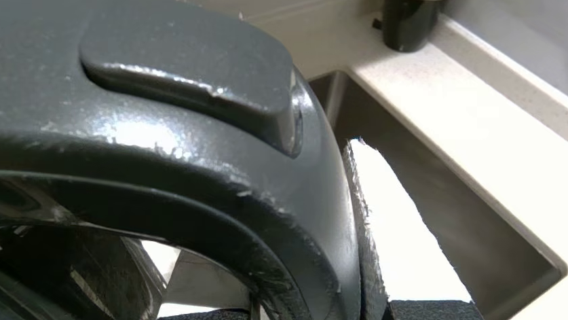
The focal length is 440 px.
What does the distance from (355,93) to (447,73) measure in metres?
0.15

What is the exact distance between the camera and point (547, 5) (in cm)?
57.8

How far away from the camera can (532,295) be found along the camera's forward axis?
18.88 inches

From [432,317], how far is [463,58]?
0.69 meters

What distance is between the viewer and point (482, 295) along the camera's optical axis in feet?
1.67

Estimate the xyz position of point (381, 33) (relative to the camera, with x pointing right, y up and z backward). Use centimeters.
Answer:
(16.2, 21.1, -76.8)

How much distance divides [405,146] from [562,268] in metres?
0.23

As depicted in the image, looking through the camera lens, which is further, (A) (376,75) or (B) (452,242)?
(A) (376,75)

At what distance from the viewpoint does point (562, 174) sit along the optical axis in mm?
585

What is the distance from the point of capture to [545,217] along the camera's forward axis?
535mm

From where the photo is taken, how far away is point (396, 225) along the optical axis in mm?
96

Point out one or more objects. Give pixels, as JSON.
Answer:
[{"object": "electric kettle", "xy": [205, 156]}]

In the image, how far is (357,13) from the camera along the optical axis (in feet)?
2.55

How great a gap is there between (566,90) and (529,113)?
0.05m

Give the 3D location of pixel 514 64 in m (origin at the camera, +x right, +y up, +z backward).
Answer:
(0.319, 0.132, -0.643)

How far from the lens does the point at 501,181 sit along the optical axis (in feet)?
1.86
